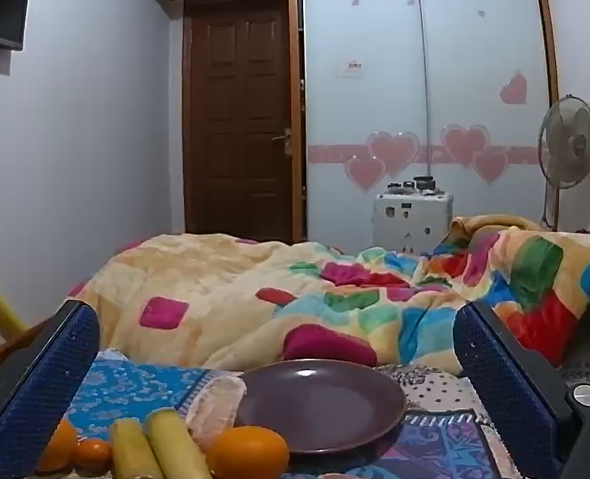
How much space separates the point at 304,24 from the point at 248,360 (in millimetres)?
2048

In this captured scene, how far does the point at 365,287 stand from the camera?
1057 millimetres

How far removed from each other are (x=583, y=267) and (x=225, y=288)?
728 mm

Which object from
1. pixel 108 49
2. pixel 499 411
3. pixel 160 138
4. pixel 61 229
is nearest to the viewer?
pixel 499 411

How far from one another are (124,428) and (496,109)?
7.668 ft

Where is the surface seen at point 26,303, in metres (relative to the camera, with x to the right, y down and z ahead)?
(-1.115, 0.301, 1.494)

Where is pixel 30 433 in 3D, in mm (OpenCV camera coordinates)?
(-58, 46, 74)

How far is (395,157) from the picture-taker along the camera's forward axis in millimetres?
2227

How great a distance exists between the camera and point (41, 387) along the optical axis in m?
0.08

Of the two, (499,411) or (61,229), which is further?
(61,229)

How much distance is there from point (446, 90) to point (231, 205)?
1.68m

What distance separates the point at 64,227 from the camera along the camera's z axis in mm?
1770

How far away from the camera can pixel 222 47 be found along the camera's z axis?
9.168 ft

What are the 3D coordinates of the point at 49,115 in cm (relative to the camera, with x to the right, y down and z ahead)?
(-110.4, -53.0, 159.6)

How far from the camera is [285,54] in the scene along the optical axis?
8.991 ft

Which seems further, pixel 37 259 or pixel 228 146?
pixel 228 146

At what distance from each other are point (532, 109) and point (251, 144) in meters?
1.88

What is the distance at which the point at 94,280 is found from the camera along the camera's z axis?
900mm

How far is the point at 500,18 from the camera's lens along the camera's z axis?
1961mm

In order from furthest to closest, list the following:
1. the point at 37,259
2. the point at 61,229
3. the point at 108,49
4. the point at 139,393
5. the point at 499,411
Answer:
the point at 108,49, the point at 61,229, the point at 37,259, the point at 139,393, the point at 499,411

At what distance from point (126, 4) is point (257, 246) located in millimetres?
1908

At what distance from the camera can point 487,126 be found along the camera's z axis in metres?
2.10

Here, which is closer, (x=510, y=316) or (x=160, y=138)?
(x=510, y=316)
